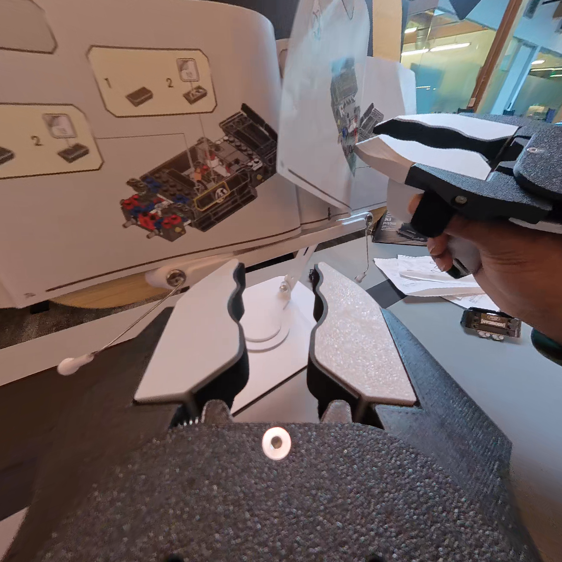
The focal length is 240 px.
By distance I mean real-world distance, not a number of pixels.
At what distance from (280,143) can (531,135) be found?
0.528ft

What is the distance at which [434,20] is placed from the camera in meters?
4.193

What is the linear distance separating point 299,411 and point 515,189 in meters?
0.240

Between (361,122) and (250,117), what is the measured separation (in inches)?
4.82

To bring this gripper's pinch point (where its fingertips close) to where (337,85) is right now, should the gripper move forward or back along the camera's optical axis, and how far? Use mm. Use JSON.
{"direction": "forward", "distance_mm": 26}

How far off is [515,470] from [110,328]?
459 millimetres

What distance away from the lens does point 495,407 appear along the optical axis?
0.249 metres

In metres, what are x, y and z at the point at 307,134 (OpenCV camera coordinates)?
(0.018, -0.097, 0.156)

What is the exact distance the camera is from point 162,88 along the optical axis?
12.0cm

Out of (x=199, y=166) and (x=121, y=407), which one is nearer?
(x=121, y=407)

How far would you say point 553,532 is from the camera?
17.5cm

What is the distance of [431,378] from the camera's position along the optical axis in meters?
0.067

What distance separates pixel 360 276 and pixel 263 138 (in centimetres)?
31.2

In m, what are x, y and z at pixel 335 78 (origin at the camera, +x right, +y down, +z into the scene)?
(0.038, -0.143, 0.166)

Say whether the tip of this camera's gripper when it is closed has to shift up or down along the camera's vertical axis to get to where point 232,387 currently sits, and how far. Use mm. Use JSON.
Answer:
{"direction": "down", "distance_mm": 42}

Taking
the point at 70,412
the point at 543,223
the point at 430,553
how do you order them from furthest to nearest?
the point at 70,412
the point at 543,223
the point at 430,553

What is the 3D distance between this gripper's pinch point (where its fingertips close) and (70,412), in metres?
0.257

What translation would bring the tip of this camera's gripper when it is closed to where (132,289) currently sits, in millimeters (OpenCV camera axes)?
(-94, 15, 7)

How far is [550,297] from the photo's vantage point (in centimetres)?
14.9

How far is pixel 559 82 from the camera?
4661mm

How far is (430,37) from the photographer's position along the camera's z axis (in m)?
4.311

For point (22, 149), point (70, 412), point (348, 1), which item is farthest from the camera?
point (70, 412)

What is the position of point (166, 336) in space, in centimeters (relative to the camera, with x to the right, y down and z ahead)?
(-3.8, 1.8, 7.8)

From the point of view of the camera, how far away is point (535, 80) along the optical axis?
469.3 centimetres

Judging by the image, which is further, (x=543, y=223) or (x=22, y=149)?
(x=543, y=223)

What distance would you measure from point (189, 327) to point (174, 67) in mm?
132

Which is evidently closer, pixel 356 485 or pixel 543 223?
pixel 356 485
